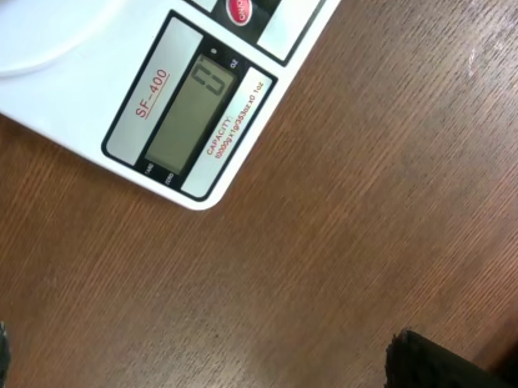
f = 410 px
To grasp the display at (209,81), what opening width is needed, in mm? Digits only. 18
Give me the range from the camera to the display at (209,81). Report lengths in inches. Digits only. 7.1
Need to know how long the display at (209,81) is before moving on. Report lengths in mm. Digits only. 51
